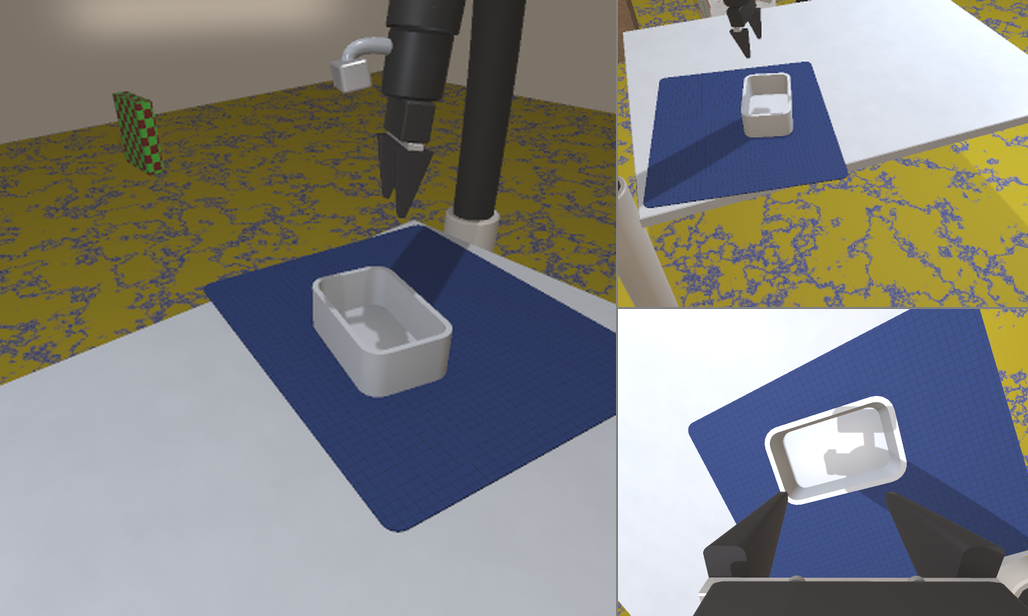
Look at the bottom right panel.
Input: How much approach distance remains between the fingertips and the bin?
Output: about 0.173 meters
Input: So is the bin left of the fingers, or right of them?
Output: right
